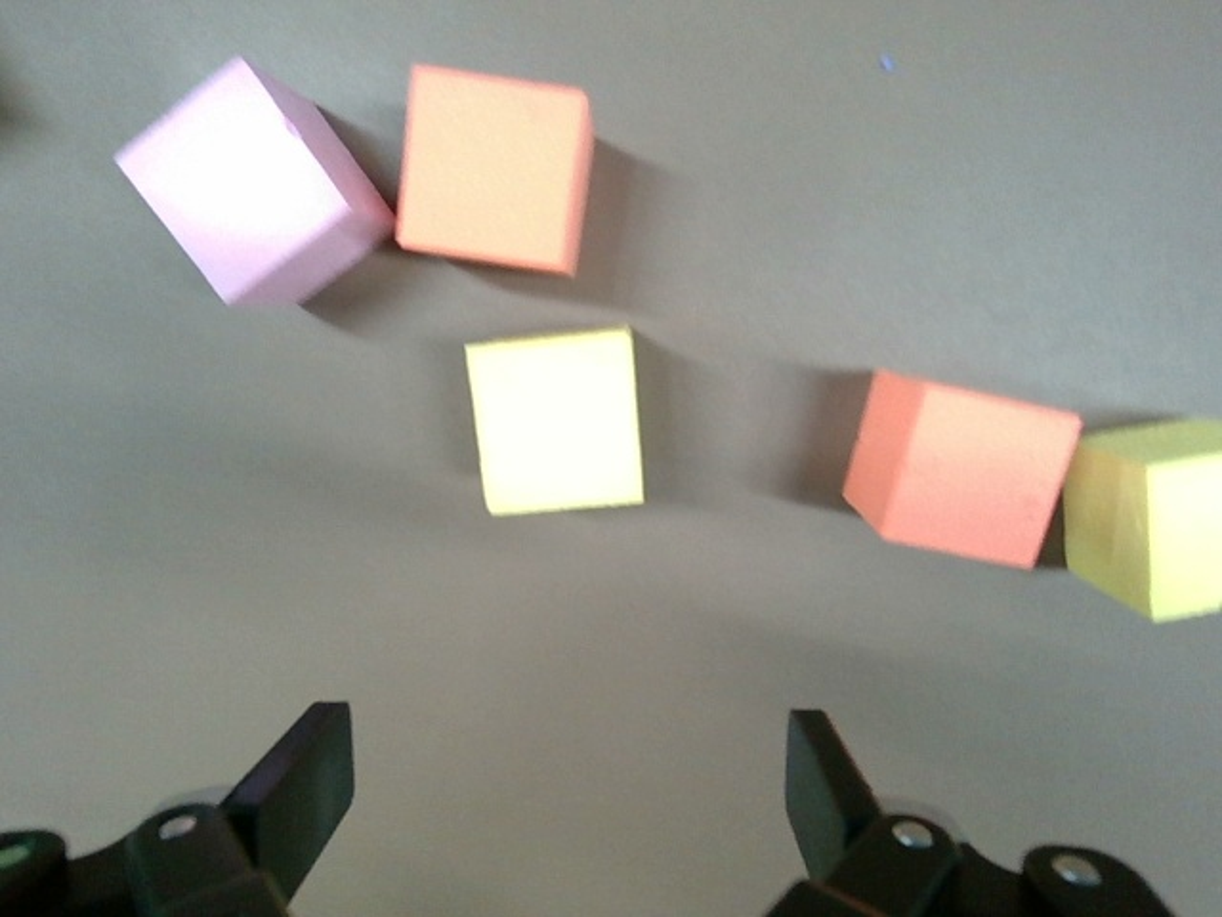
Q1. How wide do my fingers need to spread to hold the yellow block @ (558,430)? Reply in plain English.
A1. The breadth of the yellow block @ (558,430) is about 2.3 inches.

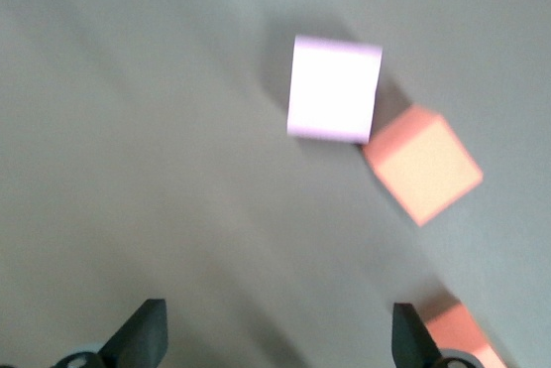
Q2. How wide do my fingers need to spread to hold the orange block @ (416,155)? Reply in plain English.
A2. The breadth of the orange block @ (416,155) is about 2.4 inches.

